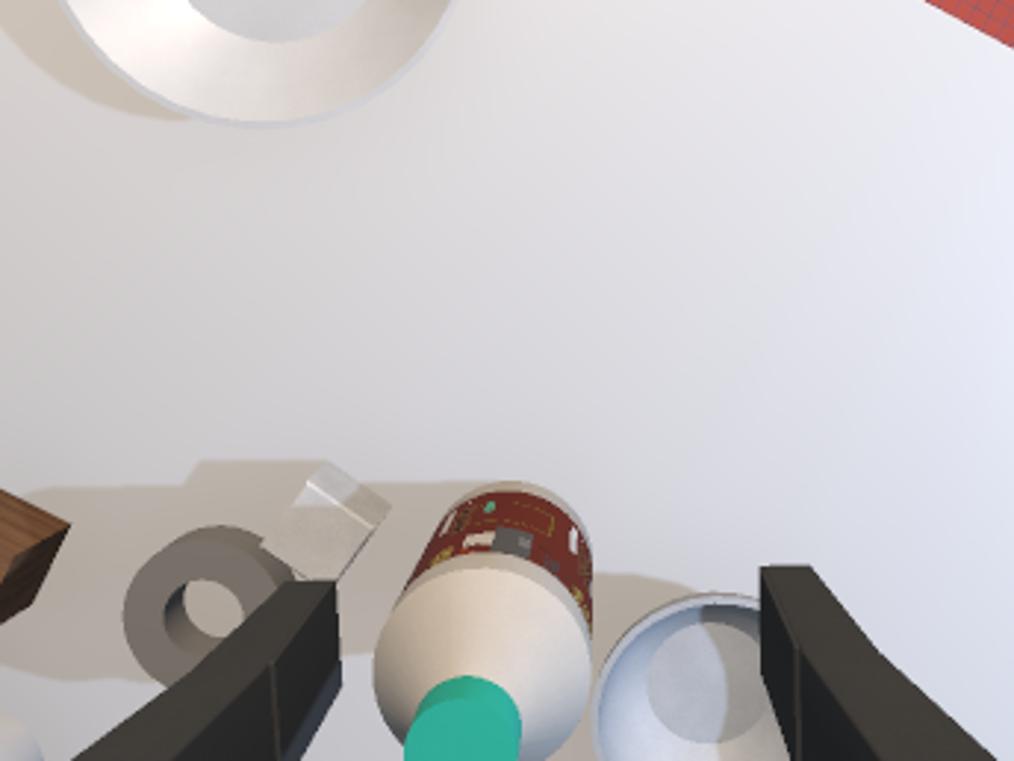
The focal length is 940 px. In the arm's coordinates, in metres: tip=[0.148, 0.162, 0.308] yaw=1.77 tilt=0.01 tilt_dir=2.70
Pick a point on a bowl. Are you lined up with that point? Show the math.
Bowl: at (694, 724)
Spot straight below the gripper: (580, 371)
Error right in the picture ~ 0.043 m
Error up in the picture ~ -0.150 m
Picture right, in the arm's axes = (cos(yaw), sin(yaw)) = (cos(1.77), sin(1.77)) = (-0.198, 0.980)
Picture up, in the arm's axes = (-sin(yaw), cos(yaw)) = (-0.980, -0.198)
Move = error right * picture right + error up * picture up = 0.043 * (-0.198, 0.980) + (-0.150) * (-0.980, -0.198) = (0.138, 0.072) m
Target = tip + move = (0.148, 0.162) + (0.138, 0.072) = (0.286, 0.234) m
Distance to move = sqrt(0.138**2 + 0.072**2) = 0.156 m
Lined up (within 0.02 m)? 0.156 >= 0.02, so no
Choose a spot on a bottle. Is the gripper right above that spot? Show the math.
Bottle: at (490, 644)
Spot straight below the gripper: (580, 371)
Error right in the picture ~ -0.025 m
Error up in the picture ~ -0.060 m
Picture right, in the arm's axes = (cos(yaw), sin(yaw)) = (cos(1.77), sin(1.77)) = (-0.198, 0.980)
Picture up, in the arm's axes = (-sin(yaw), cos(yaw)) = (-0.980, -0.198)
Move = error right * picture right + error up * picture up = -0.025 * (-0.198, 0.980) + (-0.060) * (-0.980, -0.198) = (0.064, -0.013) m
Target = tip + move = (0.148, 0.162) + (0.064, -0.013) = (0.212, 0.149) m
Distance to move = sqrt(0.064**2 + (-0.013)**2) = 0.065 m
Lined up (within 0.02 m)? 0.065 >= 0.02, so no
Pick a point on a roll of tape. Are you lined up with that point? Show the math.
Roll of tape: at (166, 597)
Spot straight below the gripper: (580, 371)
Error right in the picture ~ -0.166 m
Error up in the picture ~ -0.082 m
Picture right, in the arm's axes = (cos(yaw), sin(yaw)) = (cos(1.77), sin(1.77)) = (-0.198, 0.980)
Picture up, in the arm's axes = (-sin(yaw), cos(yaw)) = (-0.980, -0.198)
Move = error right * picture right + error up * picture up = -0.166 * (-0.198, 0.980) + (-0.082) * (-0.980, -0.198) = (0.113, -0.146) m
Target = tip + move = (0.148, 0.162) + (0.113, -0.146) = (0.261, 0.016) m
Distance to move = sqrt(0.113**2 + (-0.146)**2) = 0.185 m
Lined up (within 0.02 m)? 0.185 >= 0.02, so no
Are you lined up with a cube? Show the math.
Cube: at (325, 526)
Spot straight below the gripper: (580, 371)
Error right in the picture ~ -0.097 m
Error up in the picture ~ -0.052 m
Picture right, in the arm's axes = (cos(yaw), sin(yaw)) = (cos(1.77), sin(1.77)) = (-0.198, 0.980)
Picture up, in the arm's axes = (-sin(yaw), cos(yaw)) = (-0.980, -0.198)
Move = error right * picture right + error up * picture up = -0.097 * (-0.198, 0.980) + (-0.052) * (-0.980, -0.198) = (0.070, -0.085) m
Target = tip + move = (0.148, 0.162) + (0.070, -0.085) = (0.218, 0.077) m
Distance to move = sqrt(0.070**2 + (-0.085)**2) = 0.110 m
Lined up (within 0.02 m)? 0.110 >= 0.02, so no
